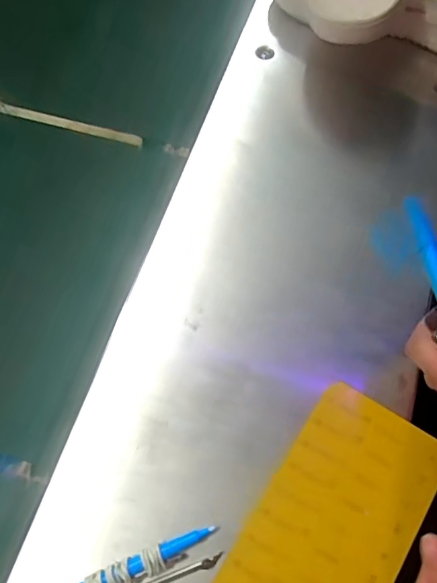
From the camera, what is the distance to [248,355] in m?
0.365

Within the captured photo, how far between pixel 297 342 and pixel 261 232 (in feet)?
0.326

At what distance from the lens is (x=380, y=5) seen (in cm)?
39.0

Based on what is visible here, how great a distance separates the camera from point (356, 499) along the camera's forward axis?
0.316m

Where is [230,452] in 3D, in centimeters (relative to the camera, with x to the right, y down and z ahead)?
(1.0, 11.4, 33.6)

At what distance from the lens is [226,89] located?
593 millimetres

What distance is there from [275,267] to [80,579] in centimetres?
25.8

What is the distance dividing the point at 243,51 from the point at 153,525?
1.701ft

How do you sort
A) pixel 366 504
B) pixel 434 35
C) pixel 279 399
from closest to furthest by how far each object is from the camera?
pixel 366 504
pixel 279 399
pixel 434 35

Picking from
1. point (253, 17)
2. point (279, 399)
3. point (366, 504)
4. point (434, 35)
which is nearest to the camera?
point (366, 504)

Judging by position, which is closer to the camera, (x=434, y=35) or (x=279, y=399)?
(x=279, y=399)

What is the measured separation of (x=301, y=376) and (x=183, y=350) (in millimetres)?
93

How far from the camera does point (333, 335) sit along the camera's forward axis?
365 mm

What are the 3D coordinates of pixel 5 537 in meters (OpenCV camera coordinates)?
(-0.164, 0.193, 0.384)

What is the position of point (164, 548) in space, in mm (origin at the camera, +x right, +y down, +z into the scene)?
(-34, 166, 308)

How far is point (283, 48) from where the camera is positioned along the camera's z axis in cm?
54.2

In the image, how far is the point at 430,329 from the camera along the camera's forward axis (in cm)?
26.7

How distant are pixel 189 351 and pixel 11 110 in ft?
1.080

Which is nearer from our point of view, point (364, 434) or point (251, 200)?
point (364, 434)

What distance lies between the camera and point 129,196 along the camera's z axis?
48.2cm

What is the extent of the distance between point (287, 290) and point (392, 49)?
29.7cm

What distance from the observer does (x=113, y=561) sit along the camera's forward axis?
31.7cm

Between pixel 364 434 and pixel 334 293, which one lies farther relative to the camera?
pixel 334 293
